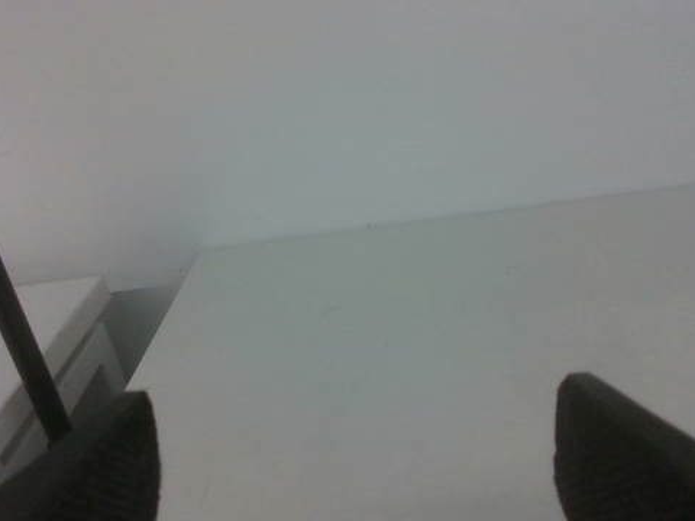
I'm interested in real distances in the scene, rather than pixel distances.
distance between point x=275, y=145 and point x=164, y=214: 14 centimeters.
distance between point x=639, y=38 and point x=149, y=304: 53 centimeters.
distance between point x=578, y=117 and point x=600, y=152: 4 centimeters.
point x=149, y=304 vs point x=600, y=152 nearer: Point x=600, y=152.
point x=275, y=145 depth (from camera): 61 centimeters.
